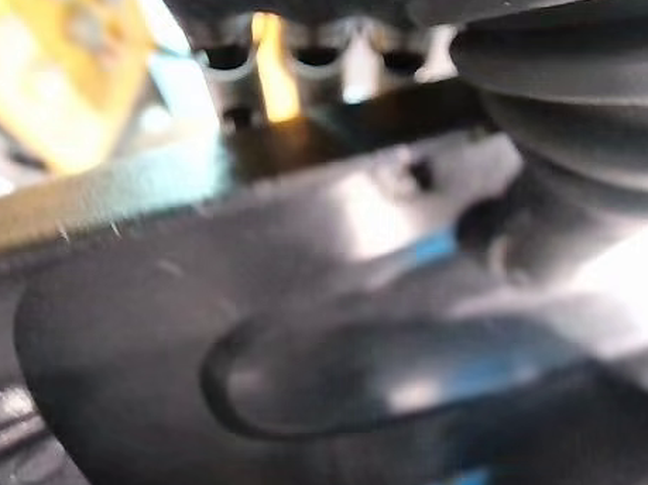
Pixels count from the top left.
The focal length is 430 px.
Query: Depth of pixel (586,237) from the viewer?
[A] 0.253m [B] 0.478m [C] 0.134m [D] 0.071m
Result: D
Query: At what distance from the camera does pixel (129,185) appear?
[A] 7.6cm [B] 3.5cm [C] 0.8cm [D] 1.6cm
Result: A
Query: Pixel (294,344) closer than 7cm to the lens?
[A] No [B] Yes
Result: A
